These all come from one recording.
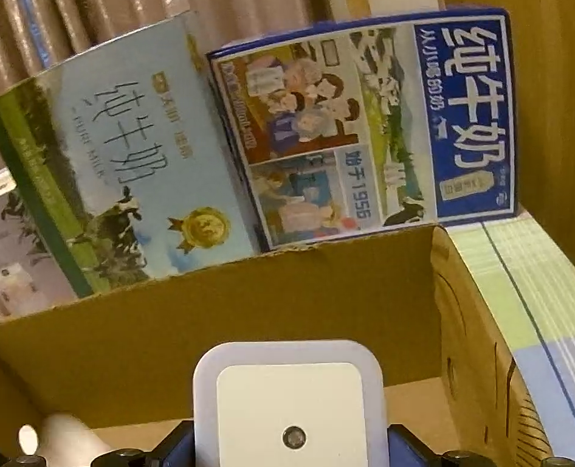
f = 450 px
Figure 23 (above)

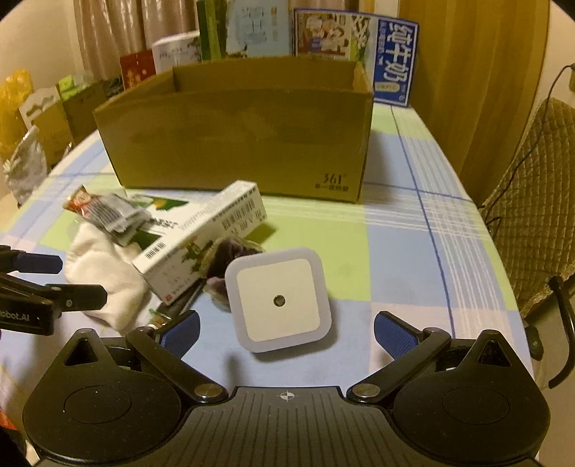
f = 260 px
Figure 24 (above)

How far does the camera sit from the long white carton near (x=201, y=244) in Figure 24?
20.6cm

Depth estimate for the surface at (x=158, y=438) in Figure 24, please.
3.9cm

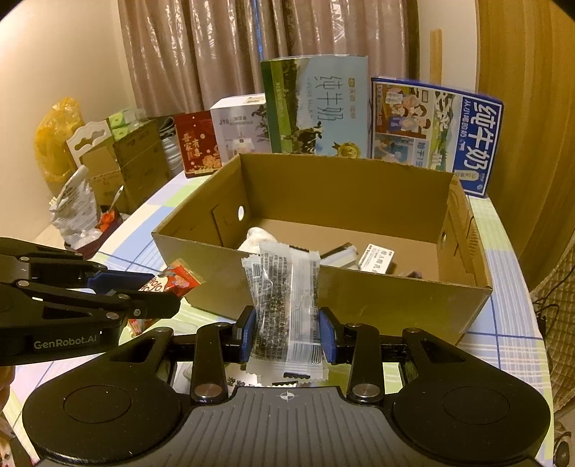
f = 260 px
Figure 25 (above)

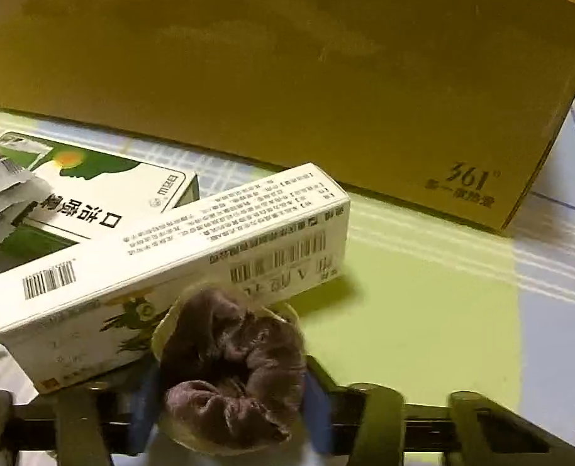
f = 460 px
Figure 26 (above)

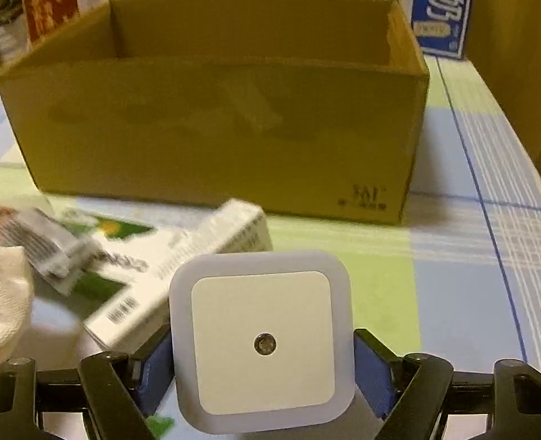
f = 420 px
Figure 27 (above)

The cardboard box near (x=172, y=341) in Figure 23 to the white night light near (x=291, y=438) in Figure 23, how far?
18.6cm

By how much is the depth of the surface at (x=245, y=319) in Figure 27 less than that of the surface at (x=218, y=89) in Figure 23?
28.9cm

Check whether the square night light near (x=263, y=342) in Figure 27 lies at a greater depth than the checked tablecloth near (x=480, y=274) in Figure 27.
No

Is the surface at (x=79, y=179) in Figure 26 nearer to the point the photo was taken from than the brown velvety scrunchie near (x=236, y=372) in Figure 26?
No

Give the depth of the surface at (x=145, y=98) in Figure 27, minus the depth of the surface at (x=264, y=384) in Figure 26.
16.0cm

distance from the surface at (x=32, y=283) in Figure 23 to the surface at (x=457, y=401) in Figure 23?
43.2cm

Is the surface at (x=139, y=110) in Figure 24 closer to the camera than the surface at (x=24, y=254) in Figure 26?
No

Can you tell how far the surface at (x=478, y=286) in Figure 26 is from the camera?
21.2cm

